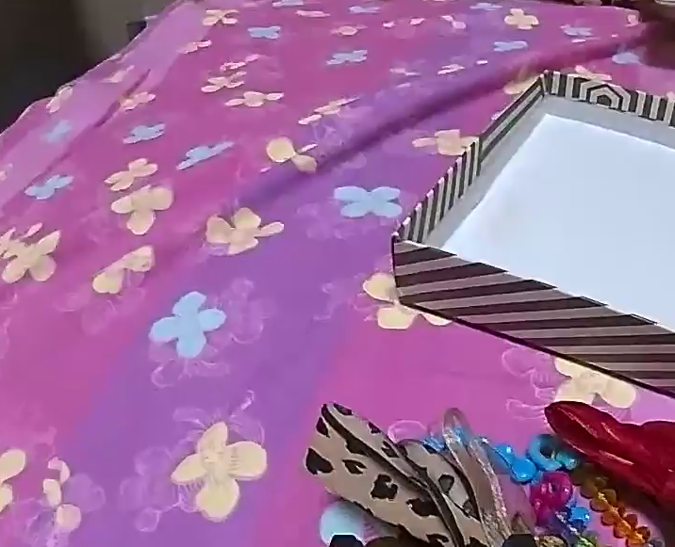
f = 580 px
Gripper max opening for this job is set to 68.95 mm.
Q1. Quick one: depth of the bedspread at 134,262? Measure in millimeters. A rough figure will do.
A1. 309 mm

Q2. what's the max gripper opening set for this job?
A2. 68.95 mm

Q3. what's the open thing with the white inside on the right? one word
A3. Box

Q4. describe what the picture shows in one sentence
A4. A pink and purple flowered cloth with an open striped box on the right and a pile of colorful beads, a leopard-print item and something shiny and red at the bottom right.

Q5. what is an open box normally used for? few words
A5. Holding or storing things

